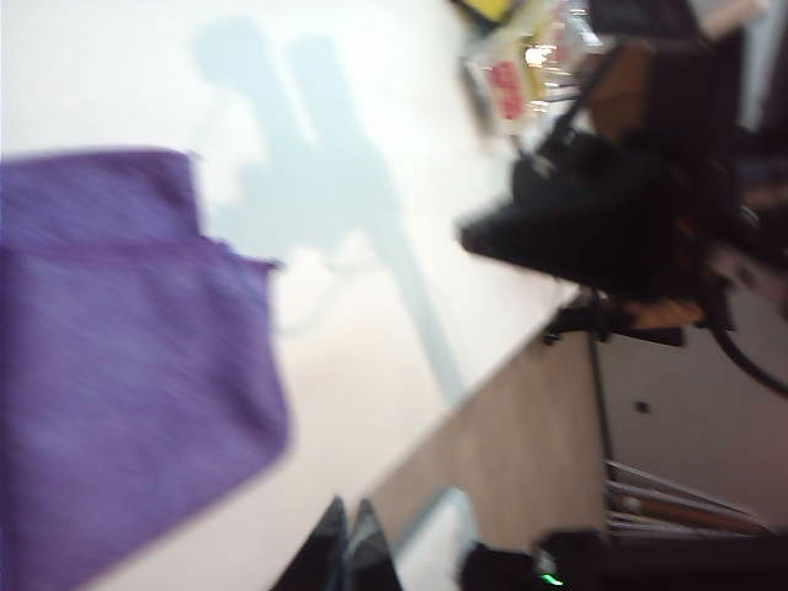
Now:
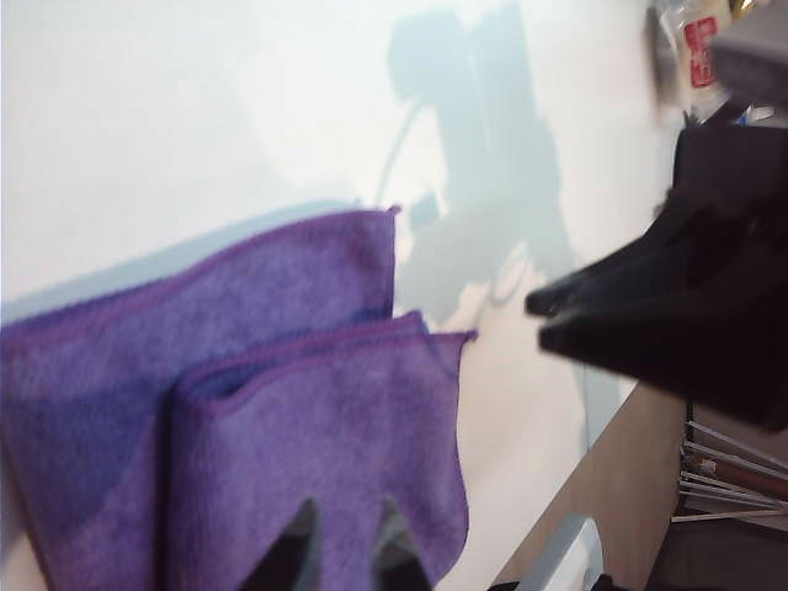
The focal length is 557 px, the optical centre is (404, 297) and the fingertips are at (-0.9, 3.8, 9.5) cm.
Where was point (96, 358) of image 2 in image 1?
out of view
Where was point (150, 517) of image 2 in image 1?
out of view
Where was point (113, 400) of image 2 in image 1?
out of view
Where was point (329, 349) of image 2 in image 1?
[138, 253]
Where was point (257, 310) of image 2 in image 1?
[69, 213]
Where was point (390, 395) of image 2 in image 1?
[199, 299]
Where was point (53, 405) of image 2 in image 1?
out of view
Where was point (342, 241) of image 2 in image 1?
[148, 176]
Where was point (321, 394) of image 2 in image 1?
[135, 290]
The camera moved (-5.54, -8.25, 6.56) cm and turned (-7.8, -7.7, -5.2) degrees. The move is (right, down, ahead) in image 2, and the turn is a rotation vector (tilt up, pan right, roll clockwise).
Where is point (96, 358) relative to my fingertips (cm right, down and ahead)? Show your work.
Same point in image 1: out of view, so can't triangulate
Estimated depth ≈ 13.4 cm
Right of the camera = (x − centre x) × depth ÷ focal length = (96 − 404) × 13.4 ÷ 557 = -7.4 cm
Down from the camera = (y − centre y) × depth ÷ focal length = (358 − 297) × 13.4 ÷ 557 = 1.5 cm
From the fingertips = (right, down, depth) − fingertips = (-7.4, 1.5, 13.4) − (-0.9, 3.8, 9.5) = (-6.5, -2.3, 3.9) cm
Between the fingers? no
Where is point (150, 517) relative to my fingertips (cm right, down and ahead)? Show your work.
Same point in image 1: out of view, so can't triangulate
Estimated depth ≈ 15.0 cm
Right of the camera = (x − centre x) × depth ÷ focal length = (150 − 404) × 15.0 ÷ 557 = -6.8 cm
Down from the camera = (y − centre y) × depth ÷ focal length = (517 − 297) × 15.0 ÷ 557 = 5.9 cm
From the fingertips = (right, down, depth) − fingertips = (-6.8, 5.9, 15.0) − (-0.9, 3.8, 9.5) = (-5.9, 2.1, 5.5) cm
Between the fingers? no
